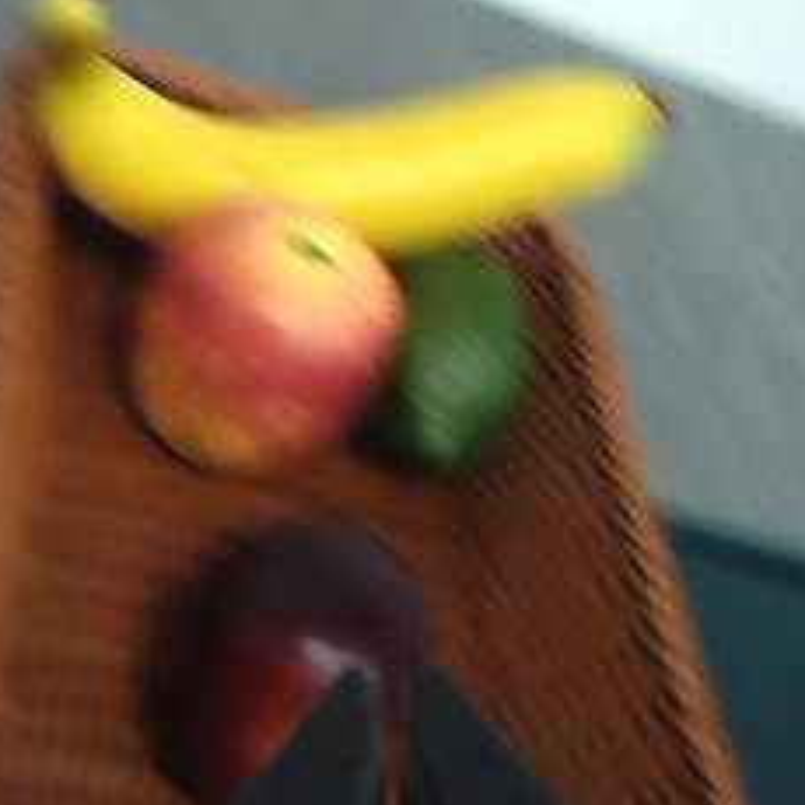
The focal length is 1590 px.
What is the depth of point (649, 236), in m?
0.682
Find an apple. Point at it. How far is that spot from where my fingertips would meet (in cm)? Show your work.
Where the fingertips would meet: pixel (406, 712), depth: about 12.3 cm
Apple: pixel (271, 313), depth: about 40.2 cm
Ahead = object depth - fingertip depth = 40.2 - 12.3 = 27.9 cm
Right of the fingertips: about -3.2 cm
Down from the fingertips: about -3.4 cm
Distance = sqrt(ahead^2 + right^2 + down^2) = sqrt(27.9^2 + (-3.2)^2 + (-3.4)^2) = 28.3 cm
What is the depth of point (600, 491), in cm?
44.0
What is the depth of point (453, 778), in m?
0.101
